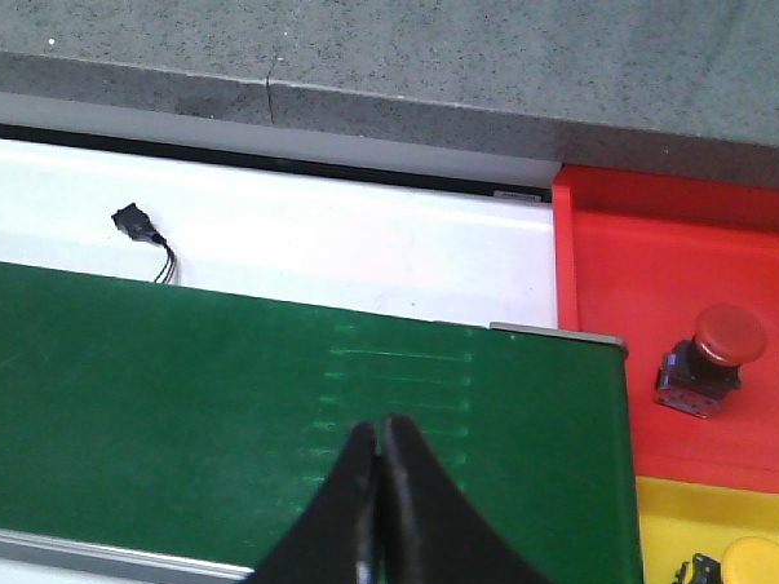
[request] If the yellow tray at 686,520 were pushed a little toward the right edge of the frame, would it get farther from the centre?
[reply] Yes
[request] If a hook dragged the red button at 730,336 horizontally until it lined up with the picture's centre, would it move right or left?
[reply] Left
